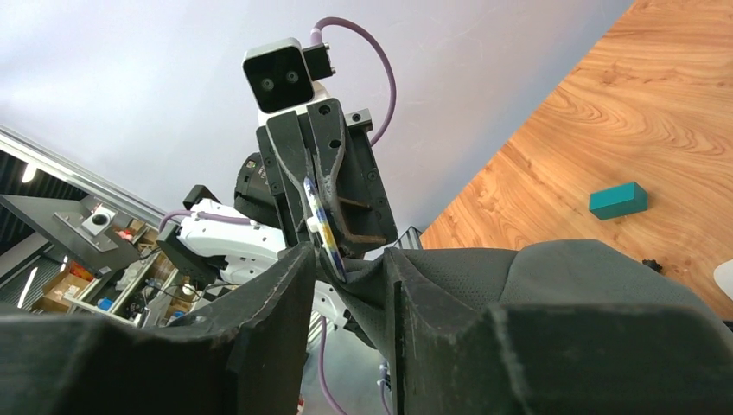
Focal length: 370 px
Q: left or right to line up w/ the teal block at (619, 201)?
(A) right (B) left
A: A
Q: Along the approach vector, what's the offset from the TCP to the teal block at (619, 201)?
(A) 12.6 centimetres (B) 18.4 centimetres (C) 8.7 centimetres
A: B
